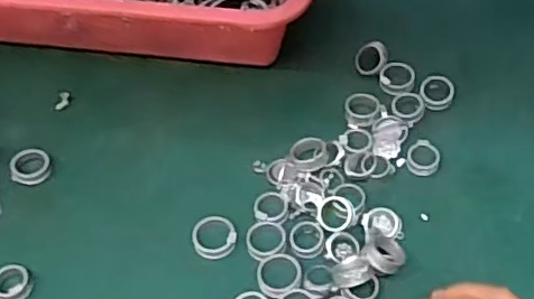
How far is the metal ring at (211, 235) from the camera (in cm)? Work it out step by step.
Edge pixels: (191, 238), (237, 238)
True size ~ 3.1 cm
Apparent size = 237 - 191 = 46 px
Focal length ~ 670 px
Depth = focal length * true size / apparent size = 670 * 3.1 / 46 = 45.2 cm
